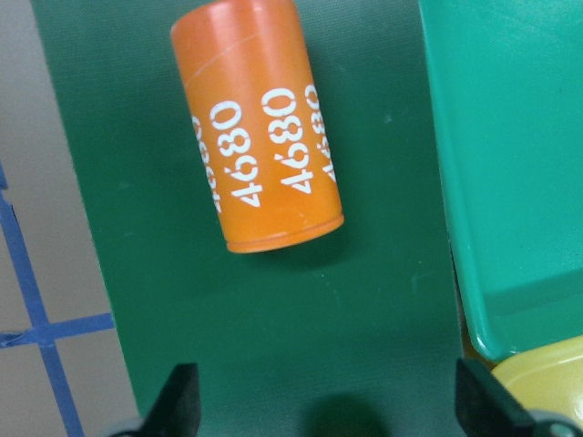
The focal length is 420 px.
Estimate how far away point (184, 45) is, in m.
0.139
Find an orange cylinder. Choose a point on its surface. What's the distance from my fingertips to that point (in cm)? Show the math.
Where the fingertips would meet: pixel (324, 371), depth ≈ 16.0 cm
Orange cylinder: pixel (240, 49), depth ≈ 13.3 cm
Ahead = object depth - fingertip depth = 13.3 - 16.0 = -2.7 cm
Right of the fingertips ≈ -2.9 cm
Down from the fingertips ≈ -11.1 cm
Total distance = sqrt(ahead^2 + right^2 + down^2) = sqrt((-2.7)^2 + (-2.9)^2 + (-11.1)^2) = 11.8 cm
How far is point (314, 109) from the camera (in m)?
0.146
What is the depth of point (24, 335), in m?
0.251
